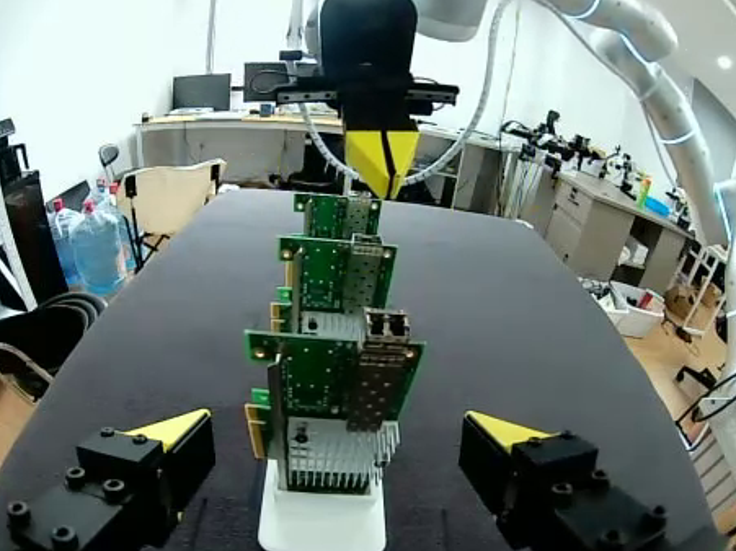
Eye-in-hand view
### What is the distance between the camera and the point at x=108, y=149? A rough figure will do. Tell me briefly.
Around 1.7 m.

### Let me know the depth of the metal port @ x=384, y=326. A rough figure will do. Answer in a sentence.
I'd estimate 0.1 m.

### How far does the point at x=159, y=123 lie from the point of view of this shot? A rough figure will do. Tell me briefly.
About 2.1 m.

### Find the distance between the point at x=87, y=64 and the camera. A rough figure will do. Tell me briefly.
1.4 m.

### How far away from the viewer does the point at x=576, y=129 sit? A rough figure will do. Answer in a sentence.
I'd say 2.5 m.

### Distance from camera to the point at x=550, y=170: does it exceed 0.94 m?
Yes.

